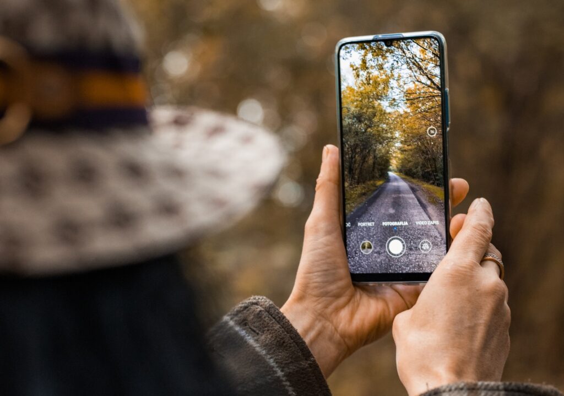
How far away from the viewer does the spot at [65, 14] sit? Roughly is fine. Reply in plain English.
From the lens, the spot at [65, 14] is about 35 cm away.

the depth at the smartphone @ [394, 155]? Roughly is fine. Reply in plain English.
From the lens, the smartphone @ [394, 155] is about 59 cm away.

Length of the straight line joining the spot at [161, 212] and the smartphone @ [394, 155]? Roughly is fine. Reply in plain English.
The distance from the spot at [161, 212] to the smartphone @ [394, 155] is 26 cm.

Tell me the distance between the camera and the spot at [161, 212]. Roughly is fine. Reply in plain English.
The image puts the spot at [161, 212] at a depth of 36 cm.

